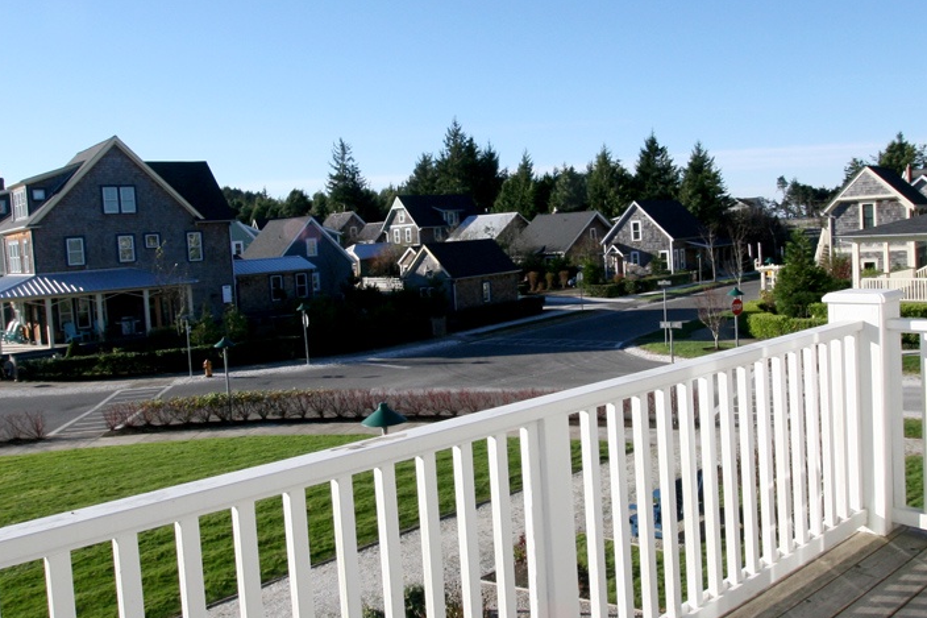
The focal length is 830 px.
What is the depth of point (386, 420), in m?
5.598
